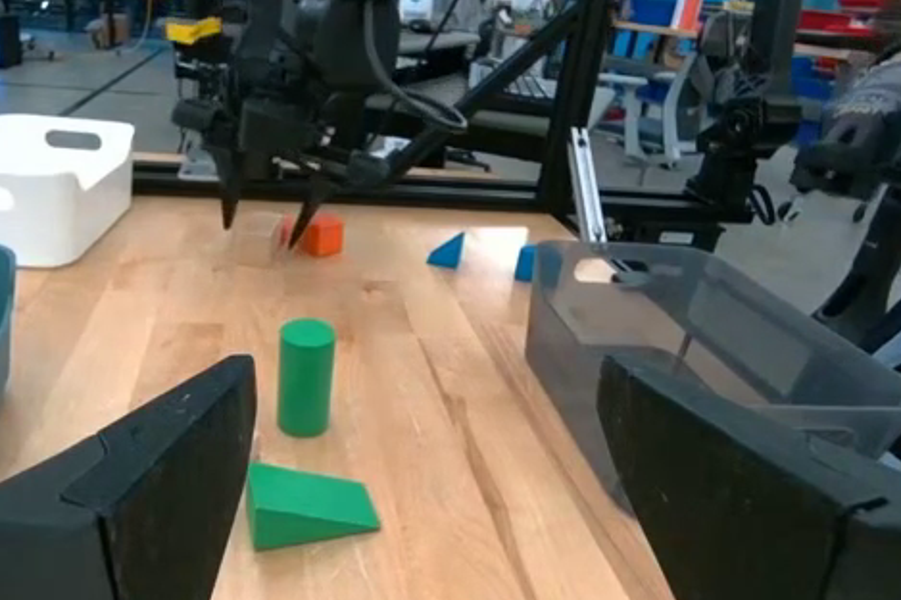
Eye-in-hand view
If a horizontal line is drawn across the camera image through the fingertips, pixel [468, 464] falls below it.
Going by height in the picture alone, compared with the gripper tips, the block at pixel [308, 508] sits lower.
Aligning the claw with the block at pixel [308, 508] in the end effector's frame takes 3.6 cm left and 13.3 cm down.
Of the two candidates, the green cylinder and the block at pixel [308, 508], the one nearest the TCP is the block.
